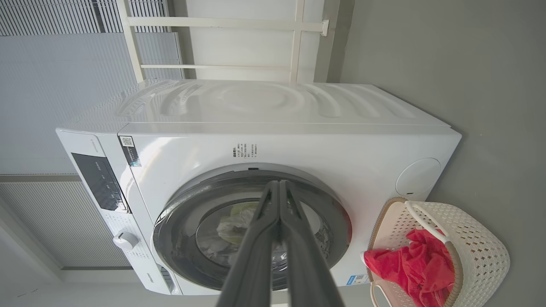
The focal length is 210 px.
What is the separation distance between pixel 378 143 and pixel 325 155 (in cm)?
10.0

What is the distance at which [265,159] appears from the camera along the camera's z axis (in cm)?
39.2

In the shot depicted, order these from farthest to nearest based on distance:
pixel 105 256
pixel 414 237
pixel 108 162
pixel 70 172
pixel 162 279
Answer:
1. pixel 105 256
2. pixel 70 172
3. pixel 162 279
4. pixel 414 237
5. pixel 108 162

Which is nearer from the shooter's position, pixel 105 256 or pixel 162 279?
pixel 162 279

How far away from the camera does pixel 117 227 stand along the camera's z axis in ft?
1.624

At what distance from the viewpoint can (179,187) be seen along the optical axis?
0.420 m

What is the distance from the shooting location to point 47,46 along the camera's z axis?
90.8 centimetres

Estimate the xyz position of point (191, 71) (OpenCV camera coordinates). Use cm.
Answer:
(-40.7, -40.5, 103.9)

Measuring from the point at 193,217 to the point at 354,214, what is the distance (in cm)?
36.6

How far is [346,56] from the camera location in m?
0.907

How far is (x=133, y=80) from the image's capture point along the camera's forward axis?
1019mm

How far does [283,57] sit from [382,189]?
81.3 cm

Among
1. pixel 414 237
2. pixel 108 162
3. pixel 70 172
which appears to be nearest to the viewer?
pixel 108 162

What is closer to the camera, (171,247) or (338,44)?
(171,247)

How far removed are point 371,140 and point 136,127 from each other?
17.32 inches

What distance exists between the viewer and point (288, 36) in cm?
97.9

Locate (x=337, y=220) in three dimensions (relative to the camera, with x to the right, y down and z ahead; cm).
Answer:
(13.5, 14.3, 44.5)

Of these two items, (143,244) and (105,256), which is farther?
(105,256)

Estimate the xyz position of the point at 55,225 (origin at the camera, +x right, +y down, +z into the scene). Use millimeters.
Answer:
(-1589, 531, 1446)

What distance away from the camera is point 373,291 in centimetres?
51.8

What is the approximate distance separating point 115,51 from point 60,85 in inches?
14.34

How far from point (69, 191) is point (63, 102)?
2.033ft

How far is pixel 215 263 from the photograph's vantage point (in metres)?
0.568
